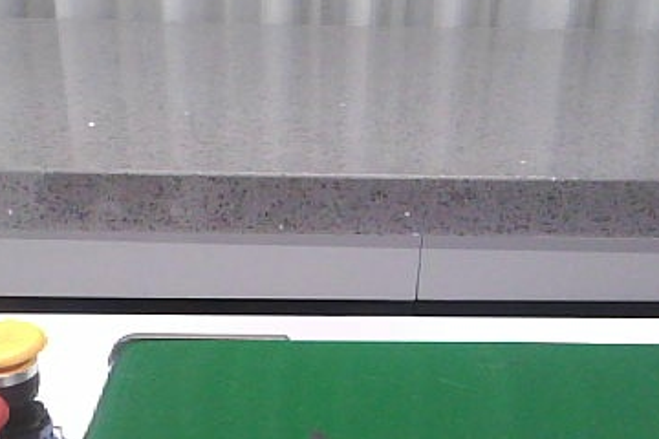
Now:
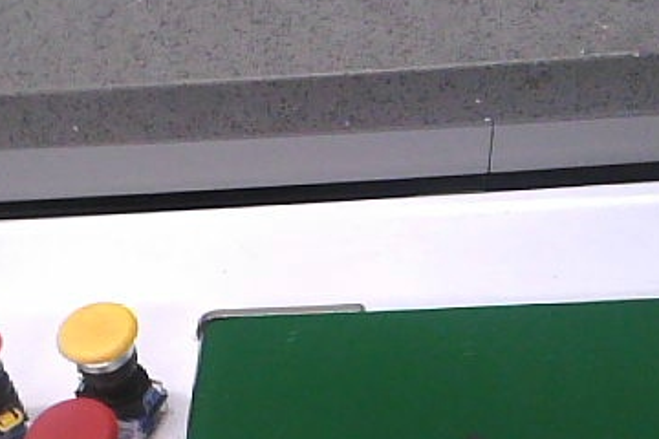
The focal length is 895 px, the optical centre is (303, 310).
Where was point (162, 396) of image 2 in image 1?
out of view
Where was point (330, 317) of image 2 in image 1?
[253, 345]
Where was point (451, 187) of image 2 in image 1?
[379, 311]
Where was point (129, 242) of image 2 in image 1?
[46, 332]
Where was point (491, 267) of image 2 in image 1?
hidden
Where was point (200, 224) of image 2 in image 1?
[124, 322]
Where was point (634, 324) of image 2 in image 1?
[564, 364]
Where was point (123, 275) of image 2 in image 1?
hidden
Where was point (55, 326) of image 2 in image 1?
out of view
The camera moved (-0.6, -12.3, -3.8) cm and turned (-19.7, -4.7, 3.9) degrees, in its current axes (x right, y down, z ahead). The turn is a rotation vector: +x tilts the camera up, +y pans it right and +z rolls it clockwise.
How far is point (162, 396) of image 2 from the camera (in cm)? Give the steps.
In image 1: out of view, so can't triangulate
Estimated depth ≈ 46.4 cm
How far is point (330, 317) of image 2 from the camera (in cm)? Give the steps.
In image 1: (253, 345)
Lens distortion: small
With the camera's turn undone = (253, 345) rotated by (19.7, 4.7, -3.9) degrees = (318, 30)
Shift in y = 30 − 317 = -287 px
Pixels from centre = 30 − 310 = -280 px
Depth = (focal length × move down − pixels from centre × move ahead) / shift = (895 × (-12.3) − (-280) × (-3.8)) / (-287) = (-11008.5 − 1064) / (-287) = -12072.5 / (-287) = 42.1 cm
